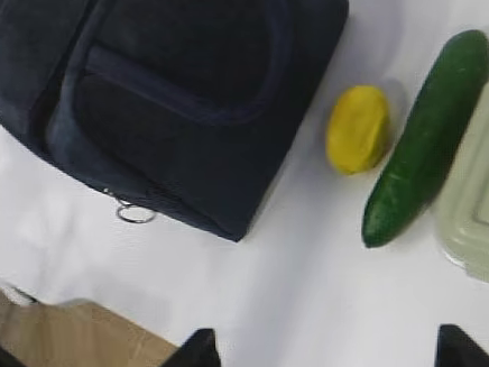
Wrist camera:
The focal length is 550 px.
Could you tell me the width of the lemon? Roughly is fine. Tell me briefly.
Answer: Probably around 5 cm.
